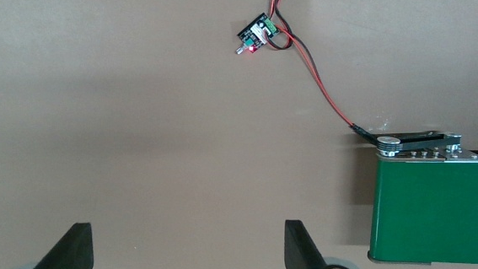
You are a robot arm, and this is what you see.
how much to move the arm left or right and up or down so it lines up with the small controller board at (259,34)
(A) left by 8 centimeters, up by 14 centimeters
(B) right by 8 centimeters, down by 14 centimeters
(C) right by 8 centimeters, up by 14 centimeters
(D) left by 8 centimeters, down by 14 centimeters
(C)

I'm aiming for the long dark-green conveyor belt at (427,212): left or right from here?
(A) right
(B) left
(A)

20 centimeters forward along the gripper axis — would that still leave it short of the small controller board at (259,34)?
(A) No
(B) Yes
(B)

Along the approach direction, how far is the long dark-green conveyor belt at (427,212) past the fingertips?
(A) 55 centimeters
(B) 27 centimeters
(C) 112 centimeters
(D) 13 centimeters
(B)

